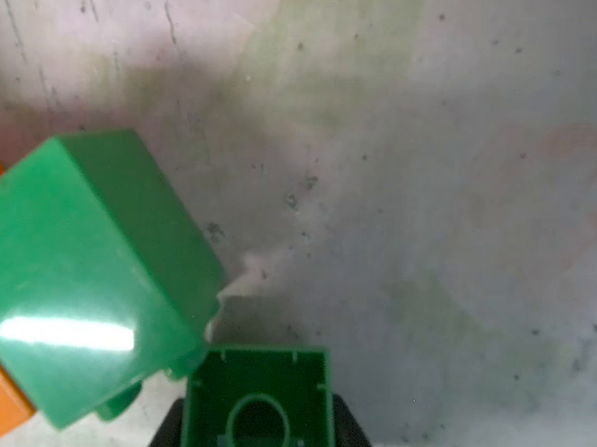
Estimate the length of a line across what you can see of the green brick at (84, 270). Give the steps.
Physical size ≈ 3.8 cm
Edge pixels: (8, 171), (161, 370)
Size in pixels = √((161 − 8)² + (370 − 171)²) = 251 px
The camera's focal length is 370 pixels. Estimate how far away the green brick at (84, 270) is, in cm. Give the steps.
Distance from the camera = focal length × physical size / size in pixels = 370 × 3.8 / 251 = 5.6 cm
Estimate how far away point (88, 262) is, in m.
0.059
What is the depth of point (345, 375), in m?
0.095
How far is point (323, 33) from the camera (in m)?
0.079
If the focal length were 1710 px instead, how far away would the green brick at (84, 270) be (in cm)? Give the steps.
Distance from the camera = focal length × physical size / size in pixels = 1710 × 3.8 / 251 = 25.9 cm
